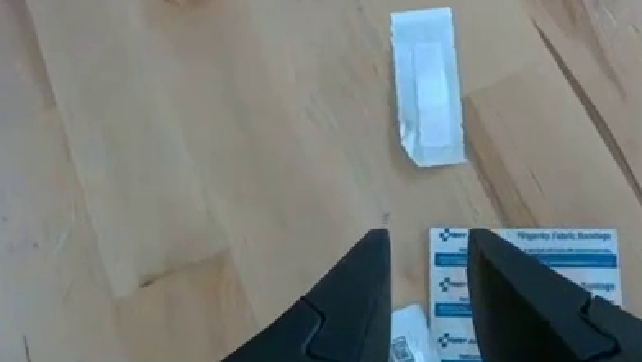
### Which is more close to camera, point column 375, row 213 or point column 102, row 48?
point column 375, row 213

### Which is more close to camera, point column 58, row 54 or point column 375, row 66?
point column 375, row 66

### Which is more close to camera, point column 113, row 202 or point column 420, row 230?
point column 420, row 230

### Not the pixel distance, the real one: how far is point column 102, row 48 from point column 84, row 328 (inches)?
4.1 inches

